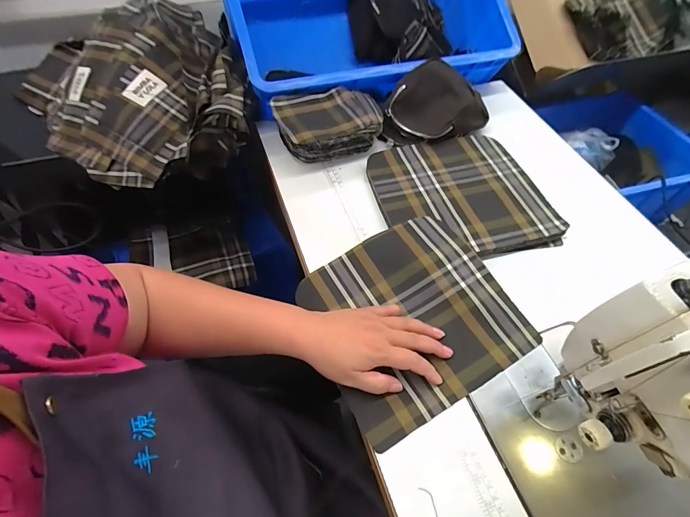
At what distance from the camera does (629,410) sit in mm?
268

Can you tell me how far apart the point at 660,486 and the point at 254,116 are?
29.57 inches

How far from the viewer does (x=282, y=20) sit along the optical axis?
90.5 centimetres

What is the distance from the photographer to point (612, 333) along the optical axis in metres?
0.263

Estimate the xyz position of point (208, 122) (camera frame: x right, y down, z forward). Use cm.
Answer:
(-20.1, -20.0, 52.3)

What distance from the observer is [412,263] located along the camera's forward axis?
0.478m

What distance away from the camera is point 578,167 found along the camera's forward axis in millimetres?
735

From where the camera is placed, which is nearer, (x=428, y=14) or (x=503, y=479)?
(x=503, y=479)

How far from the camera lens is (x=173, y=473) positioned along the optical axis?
0.258 meters

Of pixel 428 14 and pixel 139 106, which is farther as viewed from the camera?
pixel 428 14

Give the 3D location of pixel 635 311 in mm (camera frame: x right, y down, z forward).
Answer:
(202, 37, 247)

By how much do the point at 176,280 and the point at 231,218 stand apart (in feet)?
1.343

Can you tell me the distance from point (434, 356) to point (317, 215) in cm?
30.9

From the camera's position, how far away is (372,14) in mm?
856

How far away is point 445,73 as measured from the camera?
0.643 m

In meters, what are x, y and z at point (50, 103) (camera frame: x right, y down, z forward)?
(-0.562, -0.296, 0.679)

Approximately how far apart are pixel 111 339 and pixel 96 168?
385 mm

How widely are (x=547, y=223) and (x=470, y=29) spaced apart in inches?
20.19

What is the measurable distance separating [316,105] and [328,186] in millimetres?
152

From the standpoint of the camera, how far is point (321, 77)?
2.022 feet

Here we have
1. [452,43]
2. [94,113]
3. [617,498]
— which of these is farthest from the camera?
[452,43]

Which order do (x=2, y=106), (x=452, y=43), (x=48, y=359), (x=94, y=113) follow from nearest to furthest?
(x=48, y=359), (x=94, y=113), (x=2, y=106), (x=452, y=43)

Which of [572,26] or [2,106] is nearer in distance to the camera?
[2,106]
